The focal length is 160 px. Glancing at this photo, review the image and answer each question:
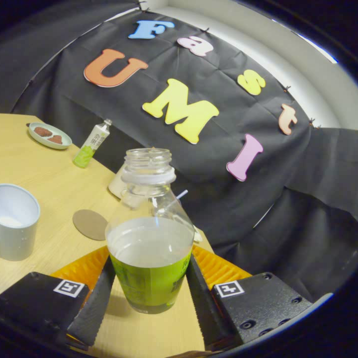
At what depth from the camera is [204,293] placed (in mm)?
66

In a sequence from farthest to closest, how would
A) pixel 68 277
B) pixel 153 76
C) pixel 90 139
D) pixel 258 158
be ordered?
pixel 258 158, pixel 153 76, pixel 90 139, pixel 68 277

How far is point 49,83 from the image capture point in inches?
19.80

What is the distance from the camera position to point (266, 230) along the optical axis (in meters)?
0.86

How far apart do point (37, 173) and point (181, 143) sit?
635 mm

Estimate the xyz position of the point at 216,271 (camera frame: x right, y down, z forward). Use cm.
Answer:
(2.8, 7.0, 8.9)

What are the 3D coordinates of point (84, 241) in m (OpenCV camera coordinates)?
(-0.176, 0.141, 0.246)

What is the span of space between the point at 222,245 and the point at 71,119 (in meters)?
1.21

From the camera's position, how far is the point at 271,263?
749mm

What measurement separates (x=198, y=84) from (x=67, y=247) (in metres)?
0.96

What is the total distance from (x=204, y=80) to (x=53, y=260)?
1039 mm

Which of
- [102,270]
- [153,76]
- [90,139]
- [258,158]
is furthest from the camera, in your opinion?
[258,158]

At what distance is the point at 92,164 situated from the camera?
2.009 feet

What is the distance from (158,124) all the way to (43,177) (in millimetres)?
575

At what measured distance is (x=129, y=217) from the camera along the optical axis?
0.09 meters

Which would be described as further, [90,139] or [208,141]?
[208,141]

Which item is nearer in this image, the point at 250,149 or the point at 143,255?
the point at 143,255

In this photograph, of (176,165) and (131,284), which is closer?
(131,284)

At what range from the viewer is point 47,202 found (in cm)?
25.0

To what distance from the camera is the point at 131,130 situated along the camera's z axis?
0.70 m

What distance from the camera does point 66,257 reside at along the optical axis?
181 mm

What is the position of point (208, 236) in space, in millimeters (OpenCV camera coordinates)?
(187, 397, 903)
